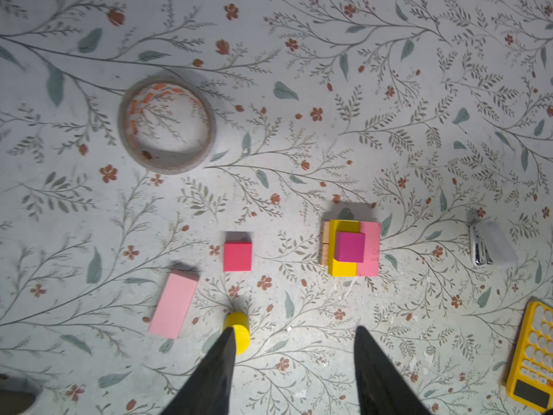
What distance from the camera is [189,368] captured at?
10.54 inches

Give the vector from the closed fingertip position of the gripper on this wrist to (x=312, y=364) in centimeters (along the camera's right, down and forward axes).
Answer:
(3.9, 13.1, 19.4)

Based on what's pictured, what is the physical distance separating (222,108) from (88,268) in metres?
0.21

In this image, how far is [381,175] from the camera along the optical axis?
29.8 cm

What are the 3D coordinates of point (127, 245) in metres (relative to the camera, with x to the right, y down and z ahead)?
(-0.155, 0.037, 0.258)

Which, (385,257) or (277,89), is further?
(385,257)

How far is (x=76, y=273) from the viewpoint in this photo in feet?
0.83

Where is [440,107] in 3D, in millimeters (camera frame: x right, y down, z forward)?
(230, -131, 309)

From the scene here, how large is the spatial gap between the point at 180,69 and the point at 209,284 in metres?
0.22

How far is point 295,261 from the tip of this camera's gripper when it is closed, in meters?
0.19

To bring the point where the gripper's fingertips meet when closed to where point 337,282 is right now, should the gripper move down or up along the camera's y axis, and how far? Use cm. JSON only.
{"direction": "down", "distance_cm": 3.8}

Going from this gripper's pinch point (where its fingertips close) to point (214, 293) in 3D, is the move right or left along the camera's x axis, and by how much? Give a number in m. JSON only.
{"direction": "left", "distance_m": 0.075}

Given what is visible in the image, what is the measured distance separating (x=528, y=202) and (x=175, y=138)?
511mm

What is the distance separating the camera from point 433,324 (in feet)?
1.02

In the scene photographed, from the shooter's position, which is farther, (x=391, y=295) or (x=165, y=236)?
(x=391, y=295)

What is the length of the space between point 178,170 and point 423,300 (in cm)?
34.5

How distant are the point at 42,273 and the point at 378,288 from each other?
37.1cm

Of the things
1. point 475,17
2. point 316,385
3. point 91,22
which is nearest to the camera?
point 91,22

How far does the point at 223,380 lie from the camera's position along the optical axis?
8.0cm

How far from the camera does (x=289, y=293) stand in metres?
0.28

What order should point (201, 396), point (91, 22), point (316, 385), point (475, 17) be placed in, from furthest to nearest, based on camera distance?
point (475, 17) → point (316, 385) → point (91, 22) → point (201, 396)

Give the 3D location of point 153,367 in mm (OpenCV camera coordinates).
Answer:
(-131, 162, 263)

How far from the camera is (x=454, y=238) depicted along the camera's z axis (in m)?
0.32

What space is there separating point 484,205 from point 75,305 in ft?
1.72

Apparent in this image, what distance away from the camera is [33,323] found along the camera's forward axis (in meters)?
0.25

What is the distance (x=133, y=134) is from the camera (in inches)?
9.78

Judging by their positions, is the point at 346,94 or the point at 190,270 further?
the point at 346,94
